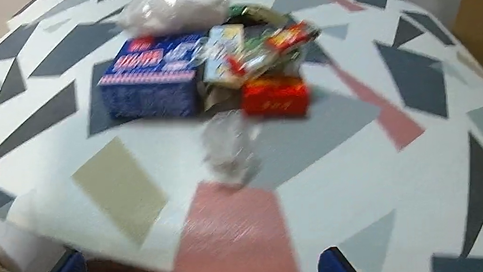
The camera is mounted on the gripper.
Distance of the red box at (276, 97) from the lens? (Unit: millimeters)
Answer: About 228 mm from the camera.
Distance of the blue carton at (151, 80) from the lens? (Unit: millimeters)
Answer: About 225 mm from the camera.
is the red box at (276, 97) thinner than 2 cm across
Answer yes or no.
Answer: no
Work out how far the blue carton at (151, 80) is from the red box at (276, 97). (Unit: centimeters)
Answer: Straight line: 10.3 cm.
